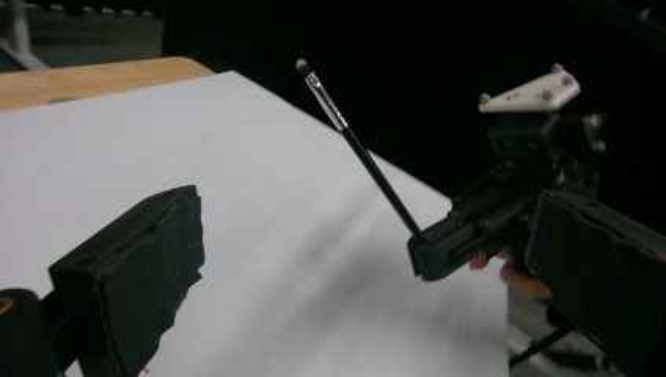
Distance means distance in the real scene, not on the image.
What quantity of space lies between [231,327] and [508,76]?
1.002 m

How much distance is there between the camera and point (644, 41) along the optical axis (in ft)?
2.616

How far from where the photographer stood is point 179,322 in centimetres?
22.4

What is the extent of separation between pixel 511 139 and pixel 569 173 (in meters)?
0.042

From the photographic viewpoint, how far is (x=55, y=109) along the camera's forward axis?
335 millimetres

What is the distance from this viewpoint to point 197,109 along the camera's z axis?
429mm

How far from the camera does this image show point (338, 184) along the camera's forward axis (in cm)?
42.0

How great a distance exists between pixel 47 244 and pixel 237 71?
50.49 inches

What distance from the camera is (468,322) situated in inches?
12.89

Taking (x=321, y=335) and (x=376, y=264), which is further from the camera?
(x=376, y=264)

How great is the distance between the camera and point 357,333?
0.270m

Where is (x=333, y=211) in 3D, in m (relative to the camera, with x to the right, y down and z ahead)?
(0.001, 0.025, 0.377)

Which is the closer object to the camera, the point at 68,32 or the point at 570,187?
the point at 570,187

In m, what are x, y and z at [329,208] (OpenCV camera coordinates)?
(-0.004, 0.021, 0.377)

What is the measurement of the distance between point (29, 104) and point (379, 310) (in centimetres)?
40.6

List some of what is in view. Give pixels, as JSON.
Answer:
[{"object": "brush", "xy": [357, 148]}]

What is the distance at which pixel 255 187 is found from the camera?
0.356 m

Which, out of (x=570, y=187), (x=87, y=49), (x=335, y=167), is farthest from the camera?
(x=87, y=49)
